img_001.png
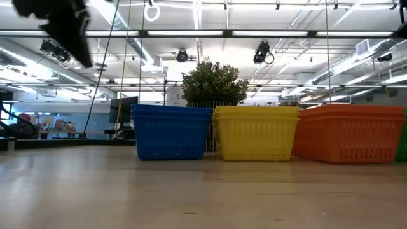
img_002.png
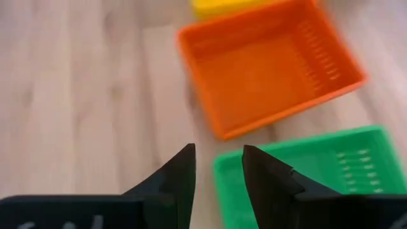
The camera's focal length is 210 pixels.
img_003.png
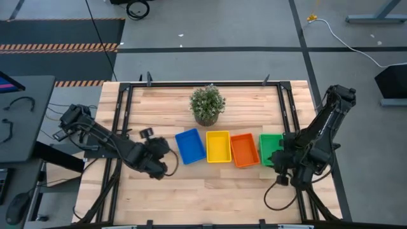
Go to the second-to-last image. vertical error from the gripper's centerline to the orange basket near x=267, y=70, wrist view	up by 1.9cm
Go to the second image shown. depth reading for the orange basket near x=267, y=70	25.6cm
